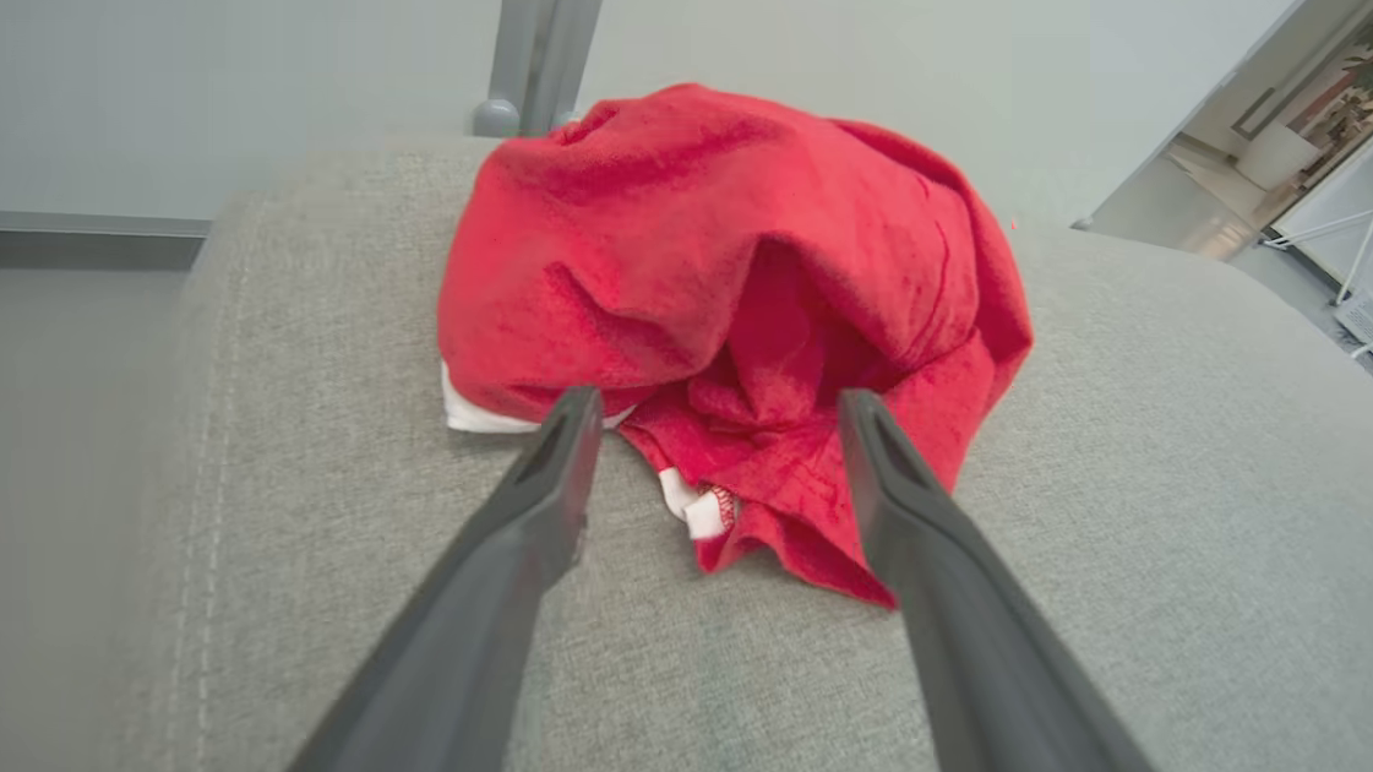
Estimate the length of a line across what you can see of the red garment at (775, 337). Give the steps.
True size ≈ 18.3 cm
Endpoints: (475, 177), (971, 442)
Size in pixels = √((971 - 475)² + (442 - 177)²) = 562 px
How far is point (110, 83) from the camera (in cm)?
42.0
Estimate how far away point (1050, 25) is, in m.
0.666
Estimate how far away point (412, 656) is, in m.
0.061
